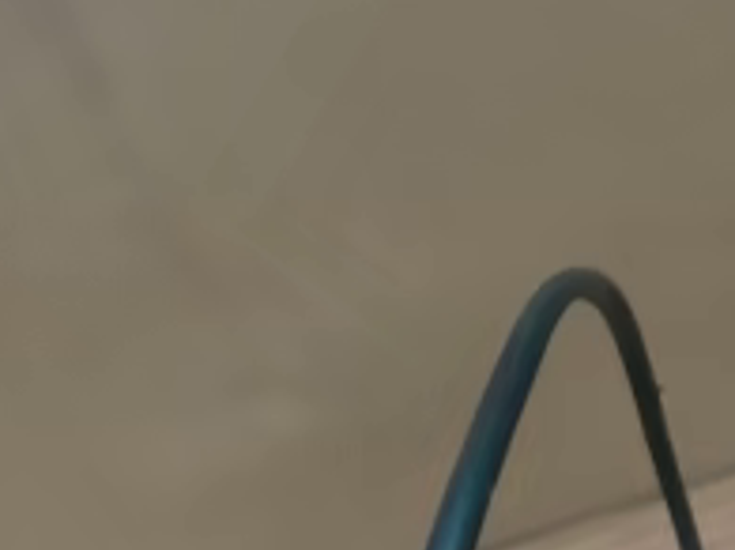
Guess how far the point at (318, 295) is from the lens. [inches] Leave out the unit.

16.8

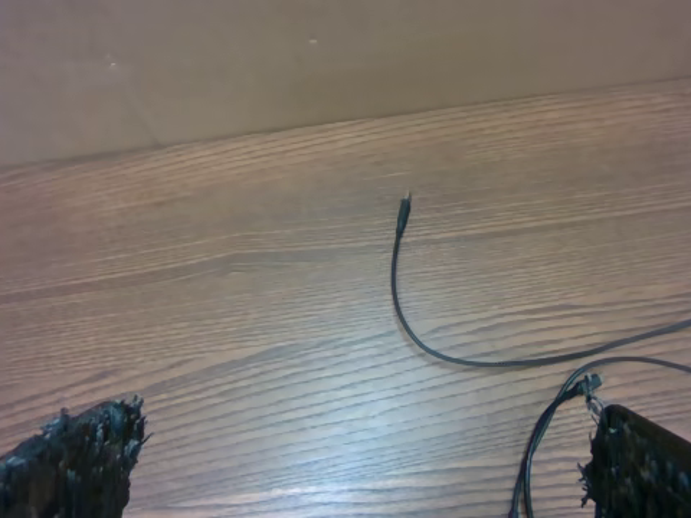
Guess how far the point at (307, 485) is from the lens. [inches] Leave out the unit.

15.0

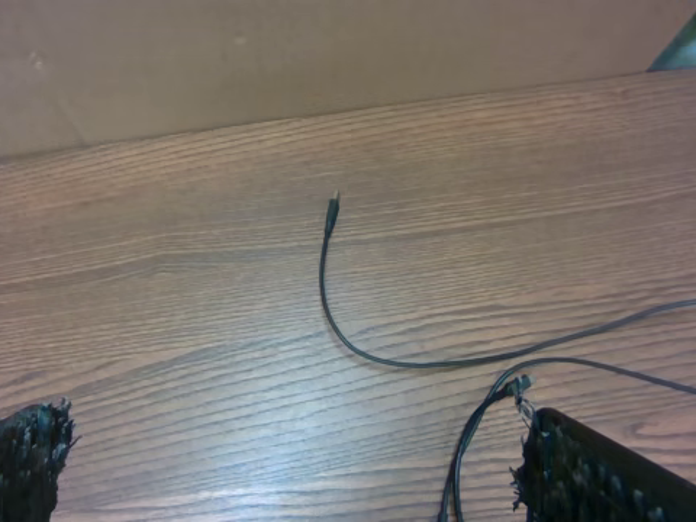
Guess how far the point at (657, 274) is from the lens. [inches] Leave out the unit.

18.7

